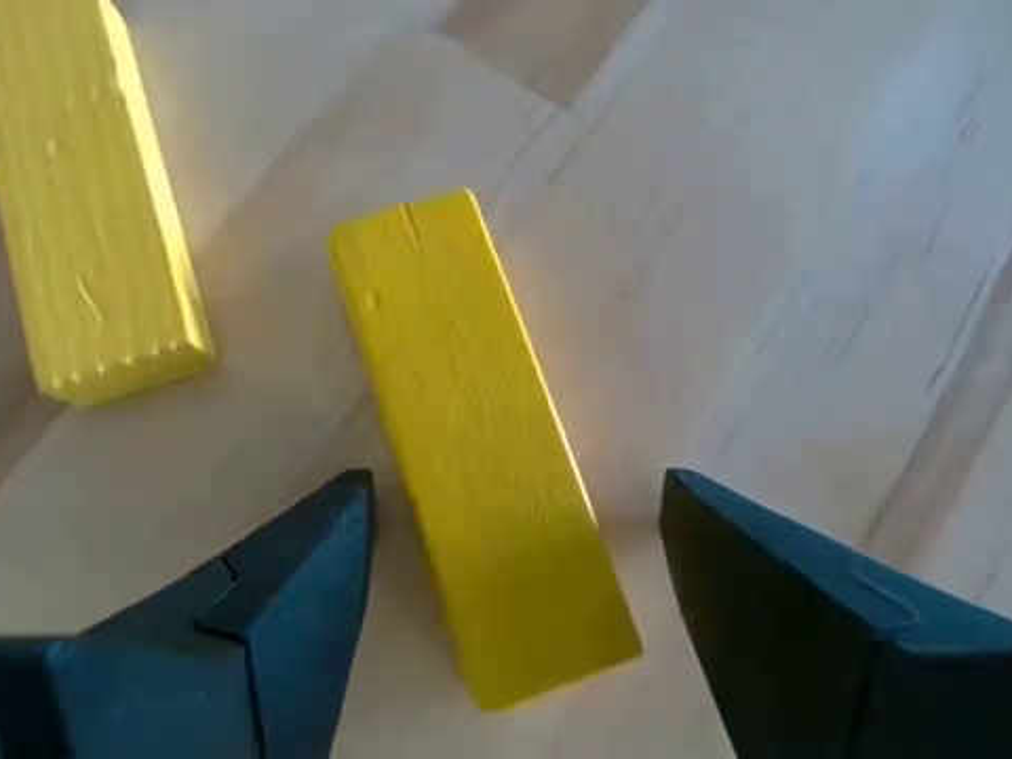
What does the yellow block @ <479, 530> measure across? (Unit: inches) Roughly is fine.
1 in.
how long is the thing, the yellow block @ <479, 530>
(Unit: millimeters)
73 mm.
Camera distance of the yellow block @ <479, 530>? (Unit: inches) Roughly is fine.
4 in.
